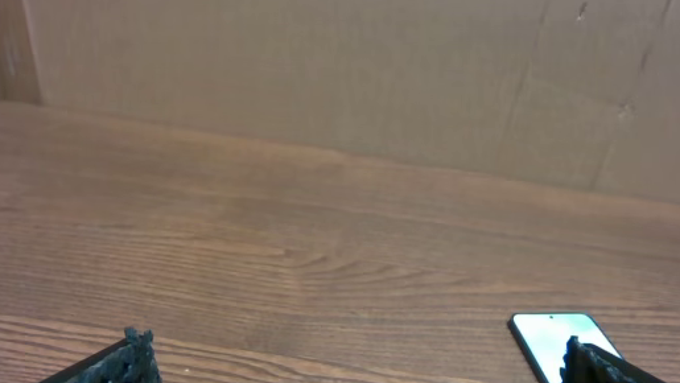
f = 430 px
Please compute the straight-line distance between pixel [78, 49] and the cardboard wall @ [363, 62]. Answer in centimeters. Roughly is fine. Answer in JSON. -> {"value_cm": 40}
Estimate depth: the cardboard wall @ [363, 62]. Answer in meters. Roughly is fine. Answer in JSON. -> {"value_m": 0.58}
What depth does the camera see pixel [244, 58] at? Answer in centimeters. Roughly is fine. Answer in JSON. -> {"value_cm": 60}
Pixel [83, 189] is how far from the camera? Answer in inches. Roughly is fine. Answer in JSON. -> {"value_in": 18}
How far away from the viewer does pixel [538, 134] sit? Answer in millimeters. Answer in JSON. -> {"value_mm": 590}
